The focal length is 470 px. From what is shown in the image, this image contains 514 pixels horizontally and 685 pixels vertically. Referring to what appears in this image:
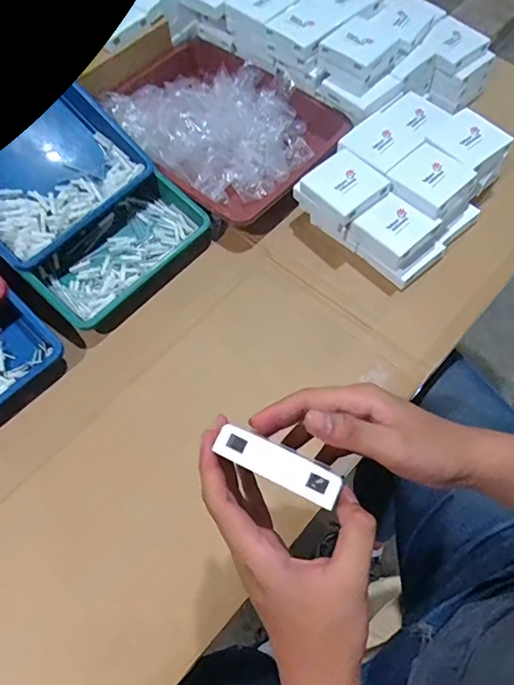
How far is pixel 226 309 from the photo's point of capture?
631 millimetres

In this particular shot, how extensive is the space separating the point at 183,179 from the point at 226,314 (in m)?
0.205

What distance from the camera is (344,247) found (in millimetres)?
670

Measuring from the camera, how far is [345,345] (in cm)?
61.3

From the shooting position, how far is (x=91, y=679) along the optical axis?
0.478 metres

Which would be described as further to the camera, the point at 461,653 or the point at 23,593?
the point at 23,593

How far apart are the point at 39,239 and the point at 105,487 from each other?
0.329 m

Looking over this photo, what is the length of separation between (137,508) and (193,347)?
21.0 cm

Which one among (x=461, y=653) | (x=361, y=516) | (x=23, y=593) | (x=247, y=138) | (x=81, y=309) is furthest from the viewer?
(x=247, y=138)

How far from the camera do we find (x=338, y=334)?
0.619 metres

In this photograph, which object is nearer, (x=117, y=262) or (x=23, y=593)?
(x=23, y=593)

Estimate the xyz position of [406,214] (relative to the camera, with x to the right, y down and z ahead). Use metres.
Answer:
(0.193, -0.165, 0.614)

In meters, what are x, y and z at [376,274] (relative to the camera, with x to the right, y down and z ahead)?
(0.163, -0.093, 0.650)

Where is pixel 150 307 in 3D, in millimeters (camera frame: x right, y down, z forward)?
(-140, -46, 628)

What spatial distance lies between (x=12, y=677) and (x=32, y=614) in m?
0.054

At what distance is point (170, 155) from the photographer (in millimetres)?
687

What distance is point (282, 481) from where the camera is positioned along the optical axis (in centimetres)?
30.2

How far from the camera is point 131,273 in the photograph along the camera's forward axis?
648 mm

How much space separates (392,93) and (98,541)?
2.337 feet

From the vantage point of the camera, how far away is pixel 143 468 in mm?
588

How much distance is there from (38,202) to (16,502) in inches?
15.04

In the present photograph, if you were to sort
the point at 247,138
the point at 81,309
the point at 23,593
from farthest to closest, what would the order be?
the point at 247,138 > the point at 81,309 > the point at 23,593
